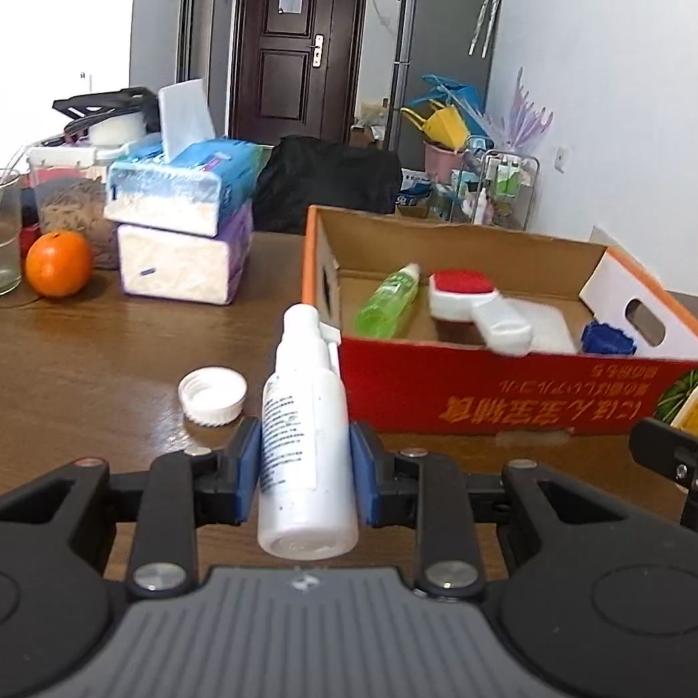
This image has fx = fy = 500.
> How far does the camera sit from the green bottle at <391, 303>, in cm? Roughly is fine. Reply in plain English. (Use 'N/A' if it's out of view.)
In this image, the depth of the green bottle at <391, 303> is roughly 40 cm.
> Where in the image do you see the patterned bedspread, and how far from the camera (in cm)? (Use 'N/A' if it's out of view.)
N/A
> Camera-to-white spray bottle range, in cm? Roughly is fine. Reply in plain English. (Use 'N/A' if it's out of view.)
The range from the camera to the white spray bottle is 13 cm.
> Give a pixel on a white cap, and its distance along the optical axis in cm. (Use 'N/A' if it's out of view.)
<214, 394>, 30 cm
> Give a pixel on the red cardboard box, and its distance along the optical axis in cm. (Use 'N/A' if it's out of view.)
<498, 390>, 28 cm
